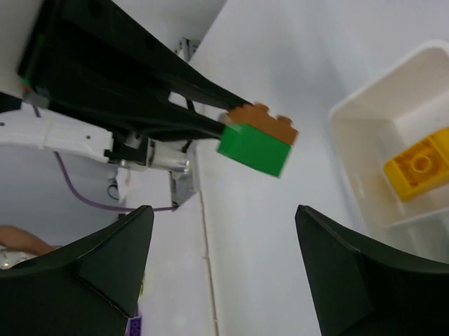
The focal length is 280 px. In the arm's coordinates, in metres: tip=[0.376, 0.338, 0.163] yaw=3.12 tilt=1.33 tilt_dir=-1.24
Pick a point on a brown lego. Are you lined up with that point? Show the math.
Brown lego: at (255, 115)
Spot straight below the gripper: (384, 225)
Error right in the picture ≈ 0.024 m (measured parallel to the ground, though from here the point appears left of the landing spot)
Error up in the picture ≈ 0.049 m
Picture right, in the arm's axes = (cos(yaw), sin(yaw)) = (cos(3.12), sin(3.12)) = (-1.000, 0.022)
Picture up, in the arm's axes = (-sin(yaw), cos(yaw)) = (-0.022, -1.000)
Move = error right × picture right + error up × picture up = 0.024 × (-1.000, 0.022) + 0.049 × (-0.022, -1.000) = (-0.025, -0.048) m
New position = tip + move = (0.376, 0.338) + (-0.025, -0.048) = (0.351, 0.290) m
Distance to move = √((-0.025)² + (-0.048)²) = 0.054 m
Lined up (within 0.02 m)? 0.054 ≥ 0.02, so no
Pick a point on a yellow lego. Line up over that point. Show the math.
Yellow lego: at (418, 171)
Spot straight below the gripper: (384, 225)
Error right in the picture ≈ 0.043 m
Error up in the picture ≈ 0.037 m
Picture right, in the arm's axes = (cos(yaw), sin(yaw)) = (cos(3.12), sin(3.12)) = (-1.000, 0.022)
Picture up, in the arm's axes = (-sin(yaw), cos(yaw)) = (-0.022, -1.000)
Move = error right × picture right + error up × picture up = 0.043 × (-1.000, 0.022) + 0.037 × (-0.022, -1.000) = (-0.044, -0.036) m
New position = tip + move = (0.376, 0.338) + (-0.044, -0.036) = (0.332, 0.302) m
Distance to move = √((-0.044)² + (-0.036)²) = 0.057 m
Lined up before moving (within 0.02 m)? 0.057 ≥ 0.02, so no
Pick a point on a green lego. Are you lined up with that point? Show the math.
Green lego: at (243, 143)
Spot straight below the gripper: (384, 225)
Error right in the picture ≈ 0.017 m (measured parallel to the ground, though from here the point appears left of the landing spot)
Error up in the picture ≈ 0.034 m
Picture right, in the arm's axes = (cos(yaw), sin(yaw)) = (cos(3.12), sin(3.12)) = (-1.000, 0.022)
Picture up, in the arm's axes = (-sin(yaw), cos(yaw)) = (-0.022, -1.000)
Move = error right × picture right + error up × picture up = 0.017 × (-1.000, 0.022) + 0.034 × (-0.022, -1.000) = (-0.018, -0.034) m
New position = tip + move = (0.376, 0.338) + (-0.018, -0.034) = (0.358, 0.304) m
Distance to move = √((-0.018)² + (-0.034)²) = 0.038 m
Lined up (within 0.02 m)? 0.038 ≥ 0.02, so no
